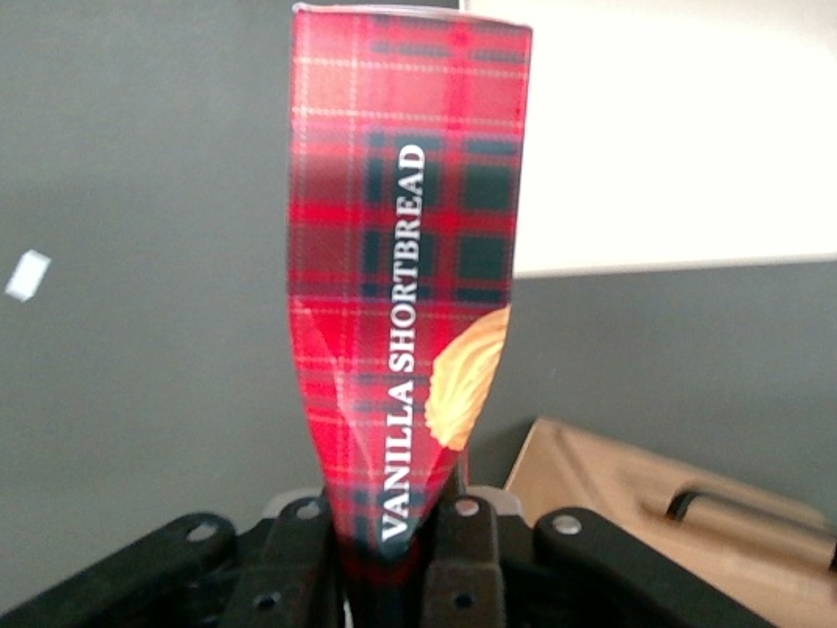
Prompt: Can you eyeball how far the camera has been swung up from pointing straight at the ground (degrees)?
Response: 19°

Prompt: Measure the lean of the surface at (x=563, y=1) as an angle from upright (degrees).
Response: 89°

